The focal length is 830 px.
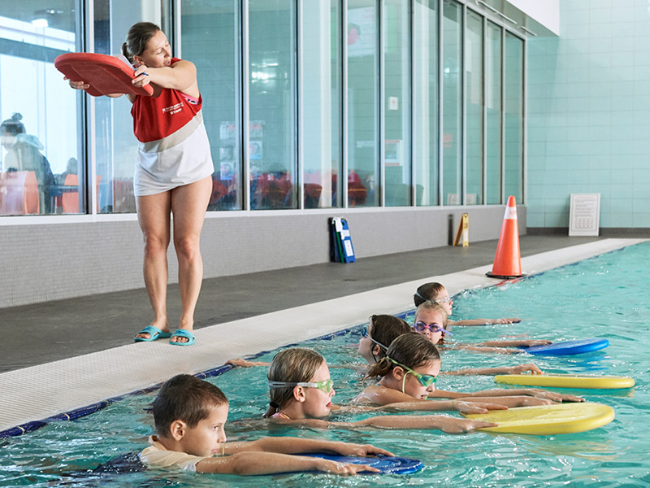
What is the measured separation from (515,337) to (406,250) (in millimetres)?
7881

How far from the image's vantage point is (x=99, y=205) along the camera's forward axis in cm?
736

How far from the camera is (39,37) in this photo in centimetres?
681

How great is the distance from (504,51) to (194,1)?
33.5 feet

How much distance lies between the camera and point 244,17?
29.5 feet

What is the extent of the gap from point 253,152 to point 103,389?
623cm

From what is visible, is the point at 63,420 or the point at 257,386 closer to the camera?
the point at 63,420

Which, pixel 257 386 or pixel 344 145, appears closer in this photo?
pixel 257 386

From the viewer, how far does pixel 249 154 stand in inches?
360

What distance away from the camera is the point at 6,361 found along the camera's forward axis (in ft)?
12.8

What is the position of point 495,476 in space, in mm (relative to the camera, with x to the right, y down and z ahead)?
(501, 682, 2428)

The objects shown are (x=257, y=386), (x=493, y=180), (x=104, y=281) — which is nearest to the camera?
(x=257, y=386)

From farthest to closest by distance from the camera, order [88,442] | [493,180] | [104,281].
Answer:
[493,180] → [104,281] → [88,442]

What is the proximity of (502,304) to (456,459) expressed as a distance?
12.8 ft

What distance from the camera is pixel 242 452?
8.01 feet

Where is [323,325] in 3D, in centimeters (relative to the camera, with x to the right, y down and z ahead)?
(-1, 47, 482)

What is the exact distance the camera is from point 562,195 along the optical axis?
59.0 feet

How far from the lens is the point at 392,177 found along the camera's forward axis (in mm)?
12840

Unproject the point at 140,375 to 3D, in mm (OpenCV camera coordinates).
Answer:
(-770, 550, 3505)

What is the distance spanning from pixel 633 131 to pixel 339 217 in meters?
9.23

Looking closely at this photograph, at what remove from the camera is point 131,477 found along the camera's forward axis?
2.40 m

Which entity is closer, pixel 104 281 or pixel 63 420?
pixel 63 420

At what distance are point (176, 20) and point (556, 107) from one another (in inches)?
468
